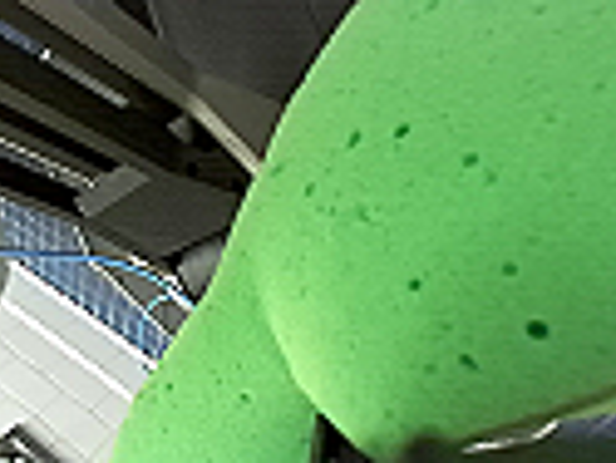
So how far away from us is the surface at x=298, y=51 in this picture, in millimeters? 379 mm.
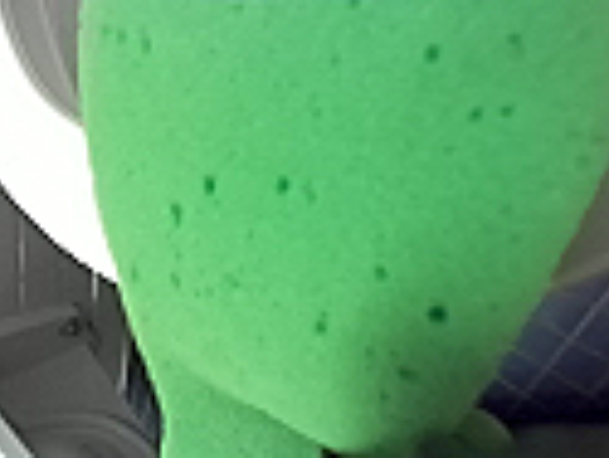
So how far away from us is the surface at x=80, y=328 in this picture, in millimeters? 943 mm.
